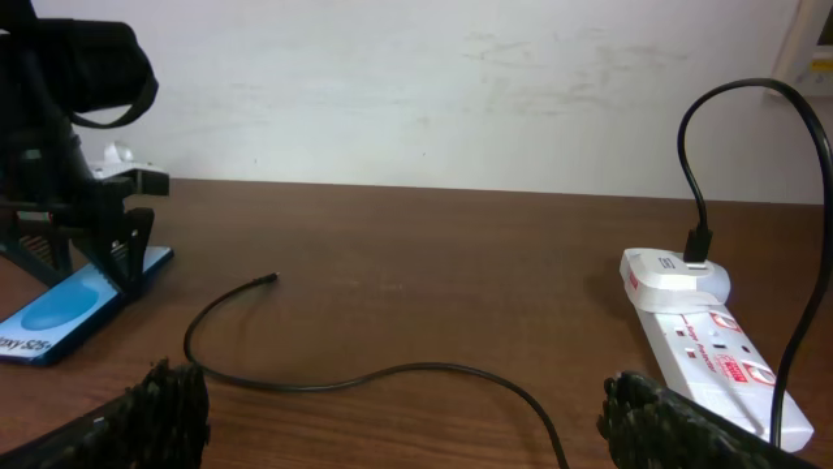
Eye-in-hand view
- From the jaws, how far left or right is the white adapter at 712,365, in centimetres? Number only. Count right as positive.
= +20.4
- The white adapter at 712,365: still ahead of the fingertips after they advance 10 centimeters in the direction they face? (Y/N)
= Y
